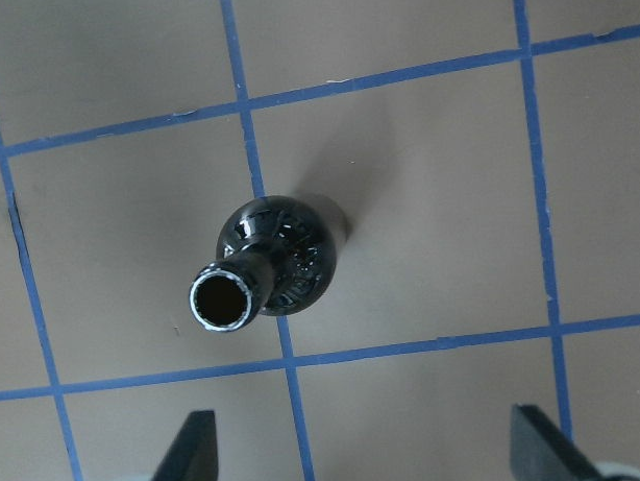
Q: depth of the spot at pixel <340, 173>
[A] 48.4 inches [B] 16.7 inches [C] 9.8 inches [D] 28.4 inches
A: [B]
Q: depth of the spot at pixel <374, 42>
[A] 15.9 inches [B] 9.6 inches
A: [A]
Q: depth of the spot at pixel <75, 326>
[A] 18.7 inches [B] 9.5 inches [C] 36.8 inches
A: [A]
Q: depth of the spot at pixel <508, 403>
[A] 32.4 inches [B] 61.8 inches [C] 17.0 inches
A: [C]
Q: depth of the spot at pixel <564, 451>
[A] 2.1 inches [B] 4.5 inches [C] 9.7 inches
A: [B]
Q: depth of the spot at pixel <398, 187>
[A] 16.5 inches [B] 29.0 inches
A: [A]
